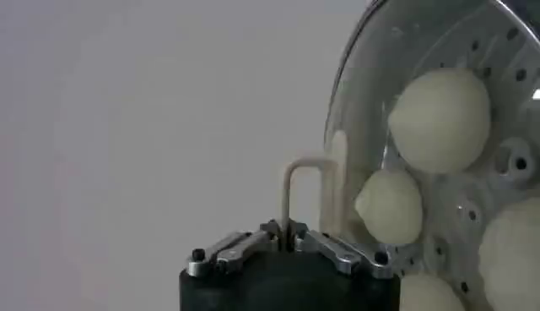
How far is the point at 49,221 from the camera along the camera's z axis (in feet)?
1.507

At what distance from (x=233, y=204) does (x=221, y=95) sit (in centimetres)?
18.6

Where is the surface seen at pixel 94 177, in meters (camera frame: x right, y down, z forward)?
(-0.288, 0.036, 0.457)

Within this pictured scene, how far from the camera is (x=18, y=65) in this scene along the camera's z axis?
41.9cm

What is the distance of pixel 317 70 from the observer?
461mm

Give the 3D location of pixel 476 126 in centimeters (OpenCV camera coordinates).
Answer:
(13.7, -1.9, 18.2)

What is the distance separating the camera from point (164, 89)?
1.465 ft

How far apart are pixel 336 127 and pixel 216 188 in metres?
0.259

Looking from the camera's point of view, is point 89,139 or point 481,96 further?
point 89,139

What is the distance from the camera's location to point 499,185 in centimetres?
17.4

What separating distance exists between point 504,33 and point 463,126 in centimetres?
5.9

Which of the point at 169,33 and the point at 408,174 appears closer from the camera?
the point at 408,174

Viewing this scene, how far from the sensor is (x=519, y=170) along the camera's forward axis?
0.162 metres

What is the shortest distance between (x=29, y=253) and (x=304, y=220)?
0.469m

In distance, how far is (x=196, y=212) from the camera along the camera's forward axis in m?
0.485

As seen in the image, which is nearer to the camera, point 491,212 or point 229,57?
point 491,212

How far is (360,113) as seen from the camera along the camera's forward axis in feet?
0.963
